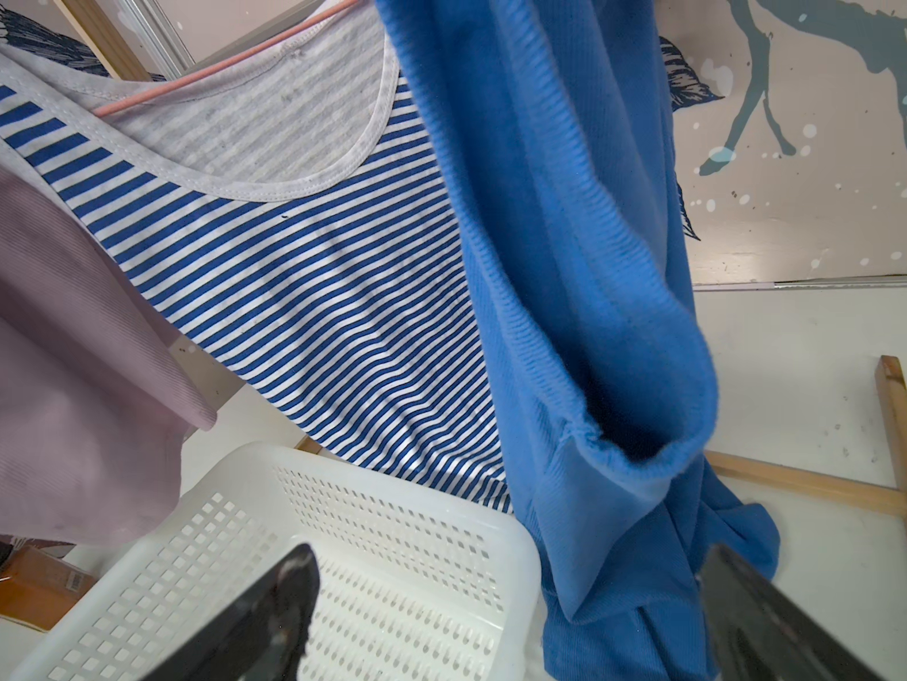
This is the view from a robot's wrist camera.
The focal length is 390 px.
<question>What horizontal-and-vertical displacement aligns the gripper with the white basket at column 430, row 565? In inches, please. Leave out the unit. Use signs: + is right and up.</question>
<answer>(-2.5, -8.2)</answer>
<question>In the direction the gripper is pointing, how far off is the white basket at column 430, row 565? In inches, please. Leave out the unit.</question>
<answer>5.7</answer>
